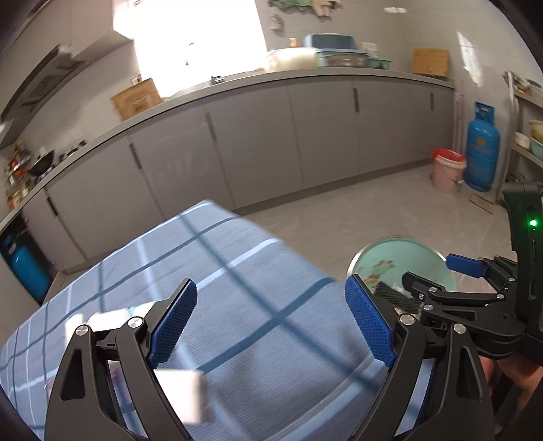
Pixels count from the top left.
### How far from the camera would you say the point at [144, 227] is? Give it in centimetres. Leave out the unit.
112.4

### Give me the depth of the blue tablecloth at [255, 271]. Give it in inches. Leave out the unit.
10.0

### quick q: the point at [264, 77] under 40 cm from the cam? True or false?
False

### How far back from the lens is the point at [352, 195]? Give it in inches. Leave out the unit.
48.7

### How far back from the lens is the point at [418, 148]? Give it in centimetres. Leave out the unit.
126.4

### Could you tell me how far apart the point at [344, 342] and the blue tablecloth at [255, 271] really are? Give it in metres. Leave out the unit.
0.137

